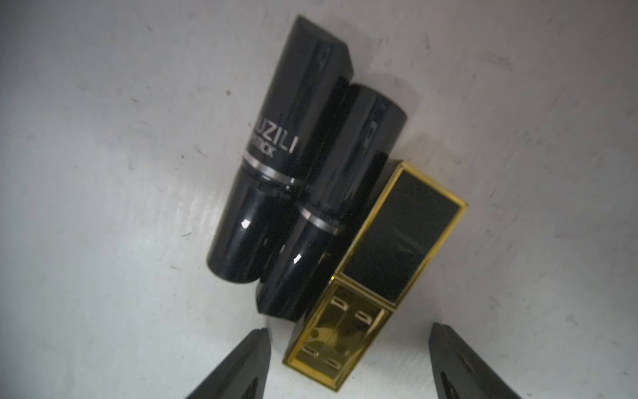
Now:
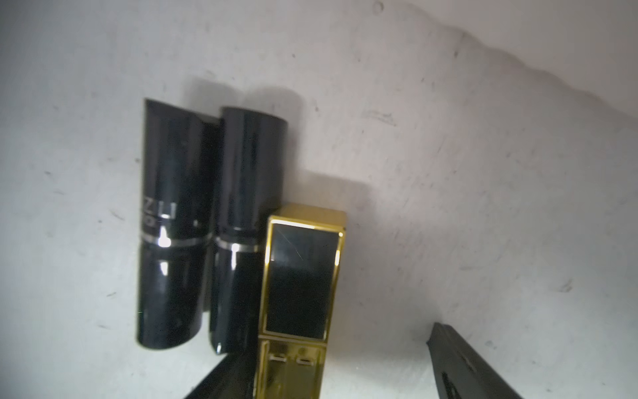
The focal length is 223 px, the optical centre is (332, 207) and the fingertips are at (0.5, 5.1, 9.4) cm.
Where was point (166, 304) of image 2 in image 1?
[245, 236]
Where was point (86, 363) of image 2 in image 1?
[154, 302]
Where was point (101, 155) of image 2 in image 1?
[191, 84]
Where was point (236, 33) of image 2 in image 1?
out of view
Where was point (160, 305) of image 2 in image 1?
[239, 235]
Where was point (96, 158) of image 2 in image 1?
[186, 87]
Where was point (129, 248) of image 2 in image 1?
[209, 186]
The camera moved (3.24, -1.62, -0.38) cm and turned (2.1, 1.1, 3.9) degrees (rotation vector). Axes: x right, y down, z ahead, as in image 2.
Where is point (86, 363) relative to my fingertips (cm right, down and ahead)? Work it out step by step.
Match in image 1: (154, 302)
Lens distortion: small
Without the rotation = (154, 302) rotated by (-2.1, -1.1, -3.9) degrees = (151, 326)
Shift in x = 151 − 86 = 65 px
Pixels from centre = 151 − 332 = -181 px
Depth = (focal length × move right − pixels from centre × move ahead) / shift = (223 × 3.24 − (-181) × (-0.38)) / 65 = (722.52 − 68.78) / 65 = 653.74 / 65 = 10.1 cm
Right of the camera ≈ -11.3 cm
Down from the camera ≈ 6.6 cm
From the fingertips = (right, down, depth) − fingertips = (-11.3, 6.6, 10.1) − (0.5, 5.1, 9.4) = (-11.8, 1.5, 0.7) cm
Between the fingers? no
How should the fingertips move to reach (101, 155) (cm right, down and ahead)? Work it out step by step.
Match in image 1: (191, 84)
Lens distortion: small
Without the rotation = (191, 84) rotated by (-2.1, -1.1, -3.9) degrees = (180, 103)
Shift in x = 180 − 101 = 79 px
Pixels from centre = 180 − 332 = -152 px
Depth = (focal length × move right − pixels from centre × move ahead) / shift = (223 × 3.24 − (-152) × (-0.38)) / 79 = (722.52 − 57.76) / 79 = 664.76 / 79 = 8.4 cm
Right of the camera = (x − centre x) × depth / focal length = (101 − 332) × 8.4 / 223 = -8.7 cm
Down from the camera = (y − centre y) × depth / focal length = (155 − 207) × 8.4 / 223 = -2.0 cm
From the fingertips = (right, down, depth) − fingertips = (-8.7, -2.0, 8.4) − (0.5, 5.1, 9.4) = (-9.2, -7.1, -1.0) cm
Between the fingers? no
